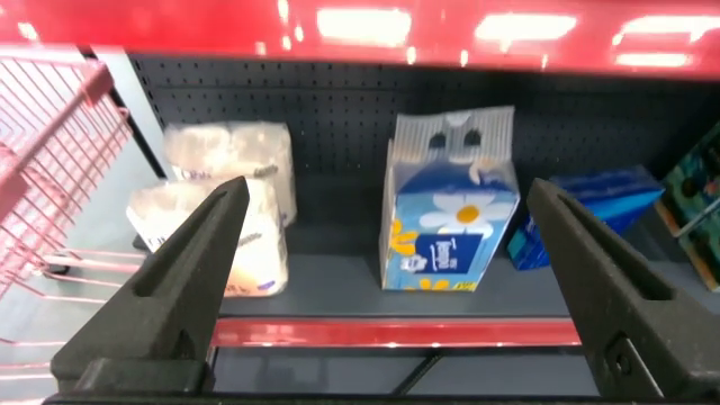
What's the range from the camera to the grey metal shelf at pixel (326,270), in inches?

It's 21.3 in away.

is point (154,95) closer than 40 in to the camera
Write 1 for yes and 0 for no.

1

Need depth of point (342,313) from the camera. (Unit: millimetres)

498 mm, roughly.

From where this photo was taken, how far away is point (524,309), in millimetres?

It's roughly 512 mm from the lens.

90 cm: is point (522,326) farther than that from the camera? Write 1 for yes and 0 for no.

0

